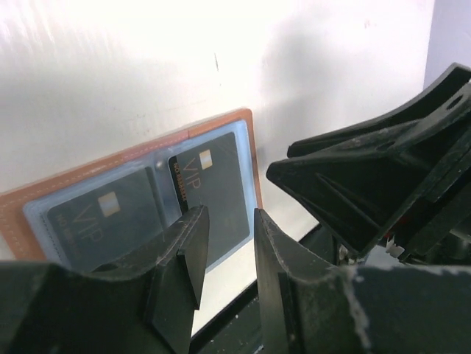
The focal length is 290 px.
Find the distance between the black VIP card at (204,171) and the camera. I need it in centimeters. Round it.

19 centimeters

